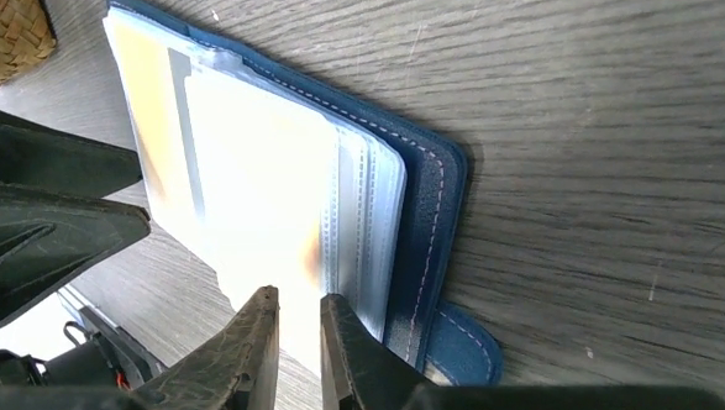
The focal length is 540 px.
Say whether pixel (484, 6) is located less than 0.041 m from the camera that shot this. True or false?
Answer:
False
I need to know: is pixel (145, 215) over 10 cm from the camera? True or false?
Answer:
True
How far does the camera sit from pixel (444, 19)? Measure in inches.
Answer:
4.0 in
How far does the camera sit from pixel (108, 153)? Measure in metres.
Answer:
0.228 m
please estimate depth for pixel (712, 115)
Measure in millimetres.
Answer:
77 mm
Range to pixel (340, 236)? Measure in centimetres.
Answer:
13.5 cm
